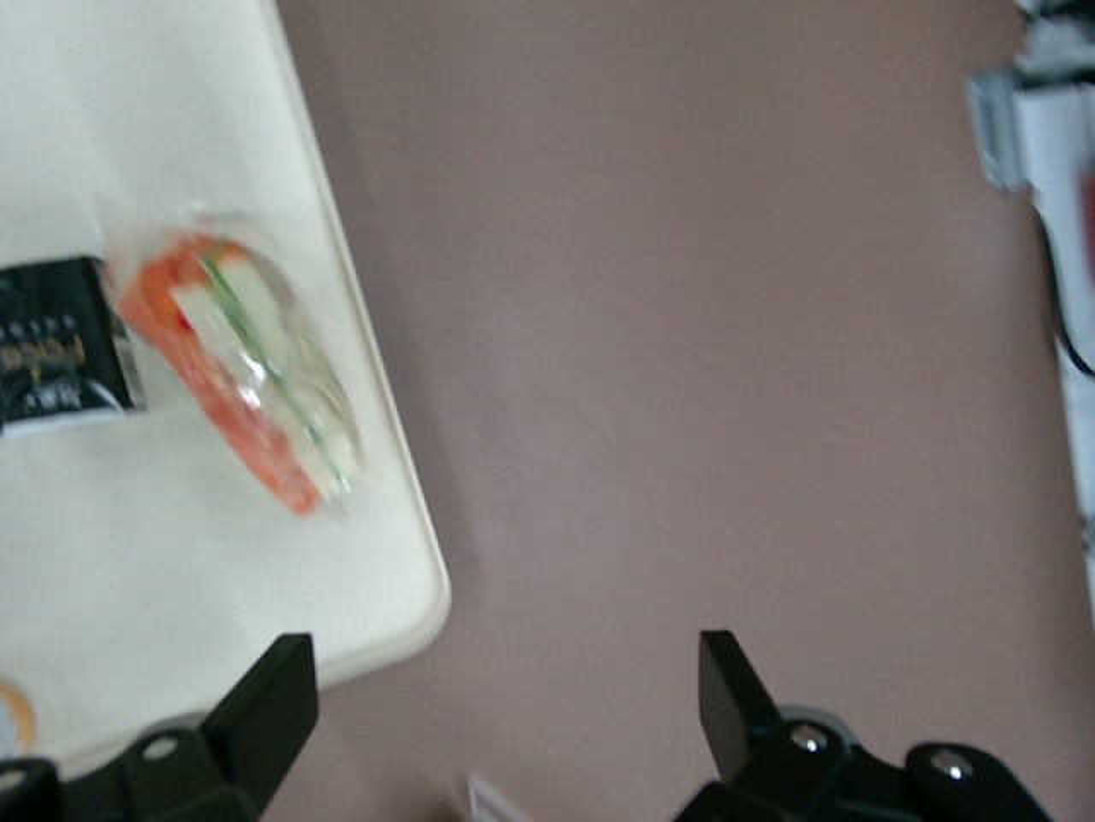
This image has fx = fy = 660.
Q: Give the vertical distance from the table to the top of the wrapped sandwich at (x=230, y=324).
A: ~52 millimeters.
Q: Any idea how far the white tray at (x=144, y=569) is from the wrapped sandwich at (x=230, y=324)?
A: ~138 millimeters.
